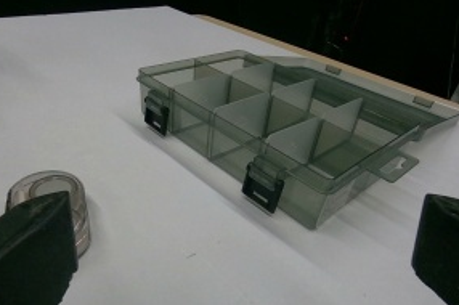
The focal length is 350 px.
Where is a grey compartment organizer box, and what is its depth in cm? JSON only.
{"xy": [299, 126], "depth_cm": 23.5}
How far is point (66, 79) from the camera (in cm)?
37.1
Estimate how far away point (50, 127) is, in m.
0.29
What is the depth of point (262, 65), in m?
0.33
